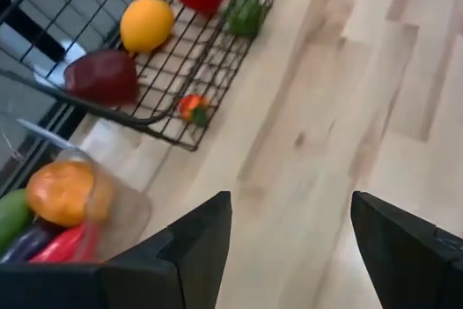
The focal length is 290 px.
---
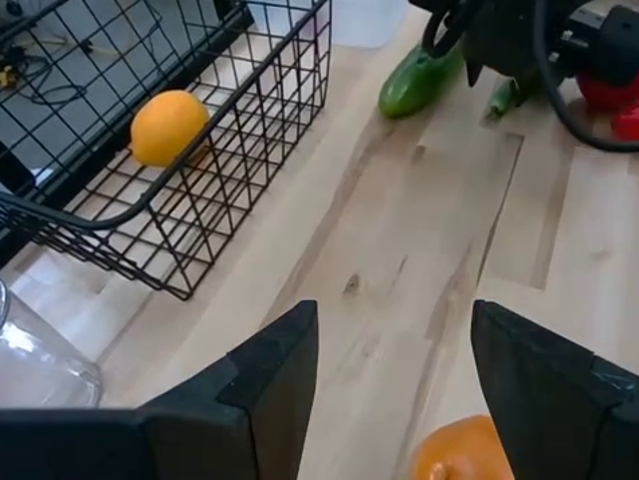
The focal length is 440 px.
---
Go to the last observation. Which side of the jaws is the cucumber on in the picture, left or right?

Right.

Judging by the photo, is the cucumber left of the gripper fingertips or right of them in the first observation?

Left.

